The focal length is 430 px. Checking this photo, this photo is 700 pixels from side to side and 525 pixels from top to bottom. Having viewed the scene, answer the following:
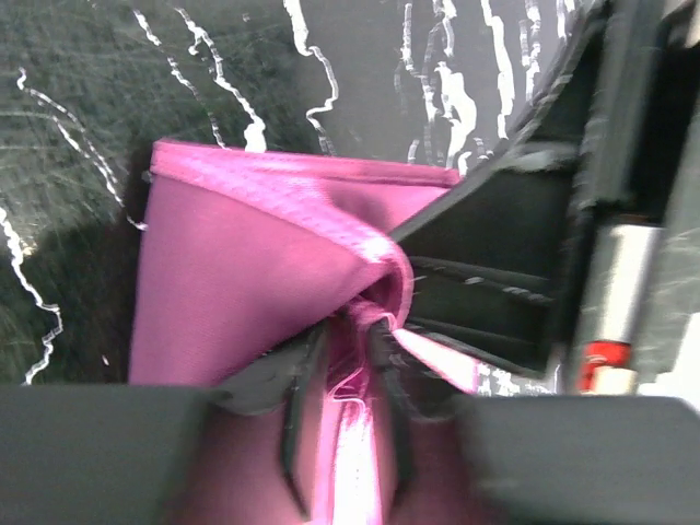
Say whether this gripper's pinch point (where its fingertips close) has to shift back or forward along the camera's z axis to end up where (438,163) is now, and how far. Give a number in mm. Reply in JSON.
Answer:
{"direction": "forward", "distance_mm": 60}

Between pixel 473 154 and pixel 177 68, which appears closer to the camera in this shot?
pixel 177 68

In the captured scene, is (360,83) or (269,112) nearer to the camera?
(269,112)

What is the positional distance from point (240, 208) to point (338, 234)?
27 mm

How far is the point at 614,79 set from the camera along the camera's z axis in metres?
0.093

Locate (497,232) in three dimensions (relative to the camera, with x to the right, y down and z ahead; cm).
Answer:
(4.3, -1.0, 12.5)

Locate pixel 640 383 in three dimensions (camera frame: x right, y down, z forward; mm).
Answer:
(70, 28, 102)

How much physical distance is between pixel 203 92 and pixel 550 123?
9.7 centimetres

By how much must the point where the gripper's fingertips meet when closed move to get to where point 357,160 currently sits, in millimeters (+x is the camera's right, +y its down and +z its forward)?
(4, -59, 9)

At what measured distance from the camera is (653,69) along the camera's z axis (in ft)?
0.294

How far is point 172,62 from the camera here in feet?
0.390

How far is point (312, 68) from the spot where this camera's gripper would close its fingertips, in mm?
91

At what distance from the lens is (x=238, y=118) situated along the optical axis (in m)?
0.135

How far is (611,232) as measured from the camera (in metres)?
0.098

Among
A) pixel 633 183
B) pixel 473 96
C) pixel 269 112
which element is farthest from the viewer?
pixel 473 96

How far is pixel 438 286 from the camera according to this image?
13.7 centimetres

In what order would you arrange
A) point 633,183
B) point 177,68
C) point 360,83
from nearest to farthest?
point 633,183, point 177,68, point 360,83

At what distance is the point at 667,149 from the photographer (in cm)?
9.2

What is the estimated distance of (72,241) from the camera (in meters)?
0.107

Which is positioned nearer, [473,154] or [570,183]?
[570,183]

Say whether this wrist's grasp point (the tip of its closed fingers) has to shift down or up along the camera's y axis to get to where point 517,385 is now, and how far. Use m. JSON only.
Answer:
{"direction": "down", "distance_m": 0.065}

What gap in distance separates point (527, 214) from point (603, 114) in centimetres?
3.2

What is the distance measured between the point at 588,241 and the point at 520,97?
7.51 inches

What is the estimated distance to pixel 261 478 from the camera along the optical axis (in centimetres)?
6.0

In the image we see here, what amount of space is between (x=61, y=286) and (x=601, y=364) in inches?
5.39

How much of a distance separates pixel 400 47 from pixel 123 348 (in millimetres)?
159

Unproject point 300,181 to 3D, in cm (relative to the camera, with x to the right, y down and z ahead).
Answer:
(-1.7, -2.8, 13.9)
